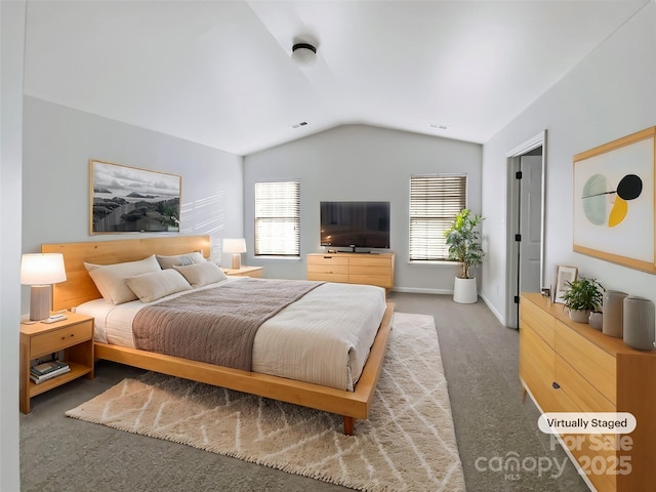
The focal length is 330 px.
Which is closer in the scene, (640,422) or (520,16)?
(640,422)

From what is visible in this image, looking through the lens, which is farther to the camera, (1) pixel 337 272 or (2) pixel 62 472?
(1) pixel 337 272

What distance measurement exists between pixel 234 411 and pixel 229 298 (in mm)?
1086

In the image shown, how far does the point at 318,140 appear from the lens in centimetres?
614

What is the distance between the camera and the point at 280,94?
417cm

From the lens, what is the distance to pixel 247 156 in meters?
6.41

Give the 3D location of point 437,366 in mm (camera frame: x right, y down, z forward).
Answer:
(988, 1090, 2990)

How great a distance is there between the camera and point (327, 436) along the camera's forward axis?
2.07 meters

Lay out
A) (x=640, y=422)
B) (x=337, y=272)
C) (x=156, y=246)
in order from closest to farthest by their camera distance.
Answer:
(x=640, y=422), (x=156, y=246), (x=337, y=272)

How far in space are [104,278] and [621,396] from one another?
378 cm

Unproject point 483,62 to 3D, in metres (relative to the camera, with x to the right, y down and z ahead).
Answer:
(1.30, -1.54, 2.76)

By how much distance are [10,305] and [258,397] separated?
220 cm

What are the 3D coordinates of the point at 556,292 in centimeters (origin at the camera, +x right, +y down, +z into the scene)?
(167, 34, 241)

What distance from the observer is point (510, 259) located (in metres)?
4.07

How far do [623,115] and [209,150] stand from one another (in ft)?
16.4

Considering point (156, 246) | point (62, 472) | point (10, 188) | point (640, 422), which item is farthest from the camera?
point (156, 246)

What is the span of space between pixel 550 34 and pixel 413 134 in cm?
356

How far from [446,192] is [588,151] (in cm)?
350

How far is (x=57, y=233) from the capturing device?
121 inches

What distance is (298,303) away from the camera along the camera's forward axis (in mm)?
3008

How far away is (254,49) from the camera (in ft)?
10.3

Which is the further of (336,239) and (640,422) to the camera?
(336,239)

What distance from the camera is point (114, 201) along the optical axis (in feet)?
11.9
